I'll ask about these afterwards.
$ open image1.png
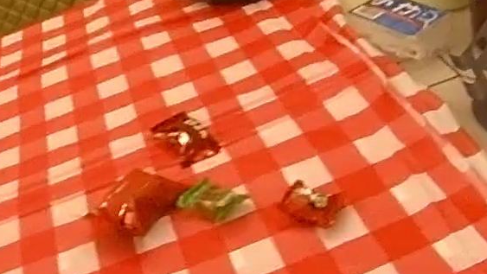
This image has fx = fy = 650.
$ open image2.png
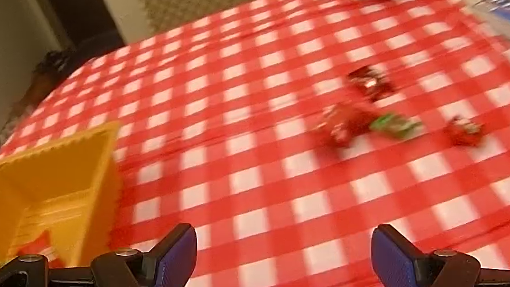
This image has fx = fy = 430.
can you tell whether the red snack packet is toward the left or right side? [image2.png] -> right
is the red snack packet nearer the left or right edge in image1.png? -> left
